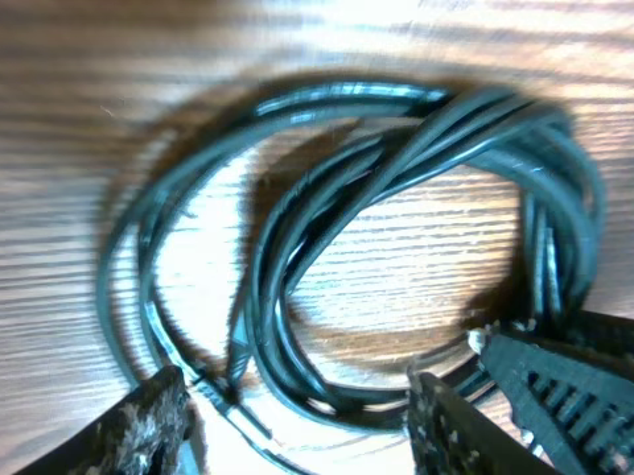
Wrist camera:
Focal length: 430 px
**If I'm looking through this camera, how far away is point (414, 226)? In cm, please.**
13.1 cm.

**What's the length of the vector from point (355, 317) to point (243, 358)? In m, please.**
0.041 m.

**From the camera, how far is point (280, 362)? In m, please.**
0.131 m.

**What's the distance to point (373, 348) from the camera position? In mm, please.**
160 mm.

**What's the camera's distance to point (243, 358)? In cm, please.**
14.4 cm.

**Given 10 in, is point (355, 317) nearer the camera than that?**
Yes.

